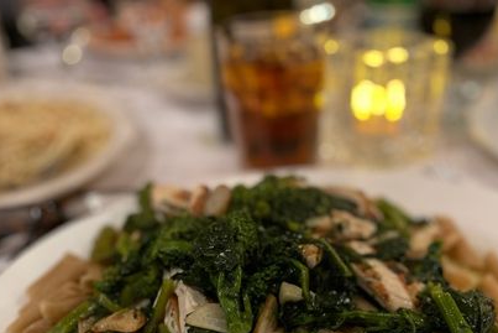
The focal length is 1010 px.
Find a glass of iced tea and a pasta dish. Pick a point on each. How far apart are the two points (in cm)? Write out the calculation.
Glass of iced tea: at (272, 87), depth ≈ 76.8 cm
Pasta dish: at (276, 313), depth ≈ 51.5 cm
Gap across the image ≈ 15.5 cm
Depth gap = 76.8 − 51.5 = 25.3 cm
Distance = √(gap across the image² + depth gap²) = √(15.5² + 25.3²) = 29.7 cm
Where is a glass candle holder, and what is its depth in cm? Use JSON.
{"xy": [383, 97], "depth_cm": 79.7}
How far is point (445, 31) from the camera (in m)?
0.88
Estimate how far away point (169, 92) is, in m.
0.97
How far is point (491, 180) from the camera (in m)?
0.78
